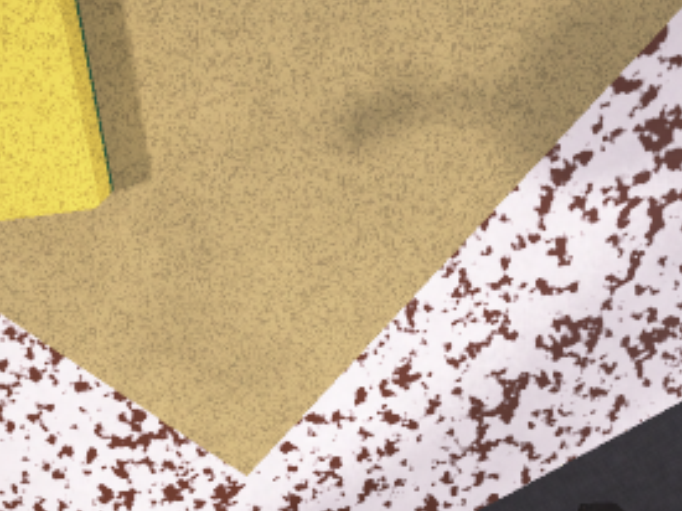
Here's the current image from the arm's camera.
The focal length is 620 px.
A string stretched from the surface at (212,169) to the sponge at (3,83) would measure ninety-five millimetres.
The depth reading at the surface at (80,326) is two hundred ninety-two millimetres.
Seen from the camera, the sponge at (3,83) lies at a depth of two hundred twenty-four millimetres.
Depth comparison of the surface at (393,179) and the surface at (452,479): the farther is the surface at (452,479).
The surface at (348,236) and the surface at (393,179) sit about thirty-three millimetres from each other.
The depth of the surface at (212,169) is two hundred eighty-six millimetres.
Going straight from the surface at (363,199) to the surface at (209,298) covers eighty-eight millimetres.
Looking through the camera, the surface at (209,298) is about three hundred one millimetres away.
